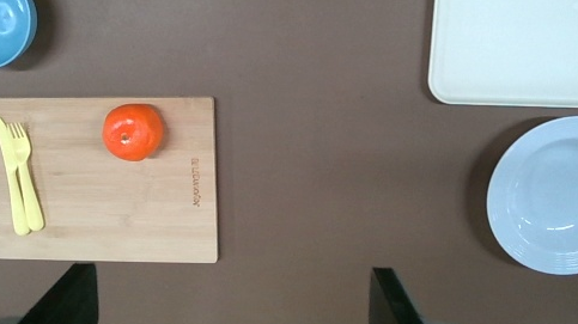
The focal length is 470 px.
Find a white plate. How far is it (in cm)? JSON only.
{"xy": [566, 184], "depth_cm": 63.5}
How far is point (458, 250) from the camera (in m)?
0.662
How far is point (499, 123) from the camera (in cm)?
63.1
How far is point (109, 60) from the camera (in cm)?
63.7
